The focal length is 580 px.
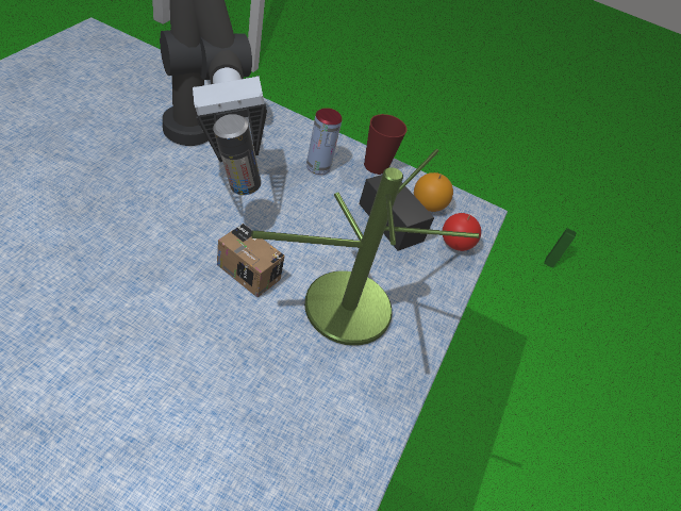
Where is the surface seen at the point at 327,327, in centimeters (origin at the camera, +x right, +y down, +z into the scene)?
(-2.2, 11.7, 93.9)

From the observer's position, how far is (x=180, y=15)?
3.300 ft

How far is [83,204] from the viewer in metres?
1.030

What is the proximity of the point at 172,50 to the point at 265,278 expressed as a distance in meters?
0.452

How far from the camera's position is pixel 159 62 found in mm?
1366

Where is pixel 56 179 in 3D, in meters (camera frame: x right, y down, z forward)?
(-0.520, -0.139, 1.058)

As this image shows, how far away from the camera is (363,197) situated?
1.149m

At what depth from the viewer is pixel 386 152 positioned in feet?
3.917

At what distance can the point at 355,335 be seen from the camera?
0.939 metres

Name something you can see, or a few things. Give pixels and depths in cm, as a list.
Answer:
- can (237,153): 88.6 cm
- cup (382,144): 117.6 cm
- box (249,260): 93.3 cm

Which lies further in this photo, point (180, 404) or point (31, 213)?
point (31, 213)

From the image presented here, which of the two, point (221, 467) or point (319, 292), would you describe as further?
point (319, 292)

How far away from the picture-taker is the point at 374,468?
31.96 inches

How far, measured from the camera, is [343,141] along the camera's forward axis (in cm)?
130.0

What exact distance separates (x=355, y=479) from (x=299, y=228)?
1.567ft

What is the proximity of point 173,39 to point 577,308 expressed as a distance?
1931 mm

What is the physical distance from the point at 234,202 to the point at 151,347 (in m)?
0.346

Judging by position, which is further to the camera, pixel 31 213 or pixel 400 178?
pixel 31 213
